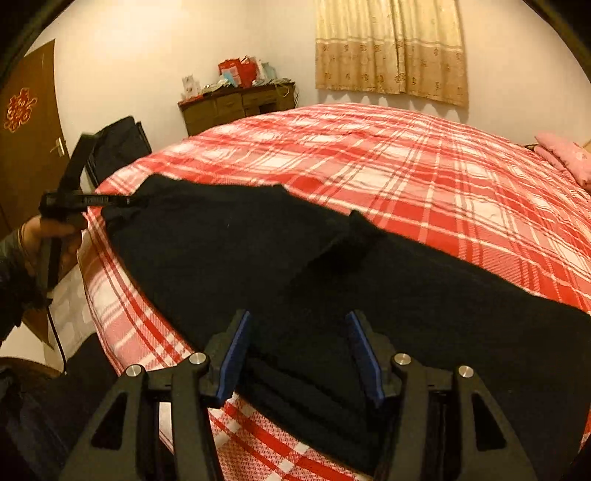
From the viewpoint of this photo, the black bag at (118,144) is 122.5 centimeters away.
From the viewpoint of this photo, the pants at (258,259) is 16.4 centimeters away.
From the viewpoint of this photo, the spot at pixel (479,224) is 17.2 centimeters away.
From the viewpoint of this photo, the spot at pixel (468,227) is 16.9 centimeters away.
